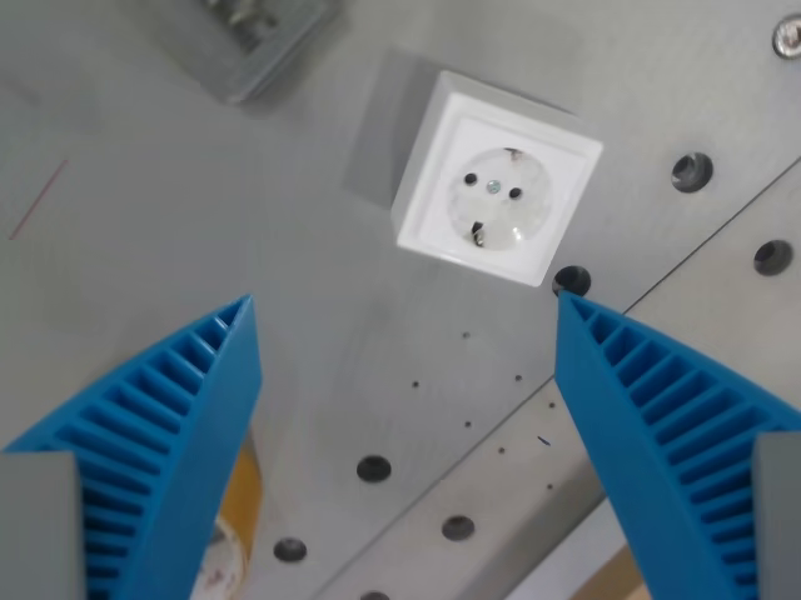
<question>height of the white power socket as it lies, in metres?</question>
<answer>It stands 0.052 metres high.</answer>
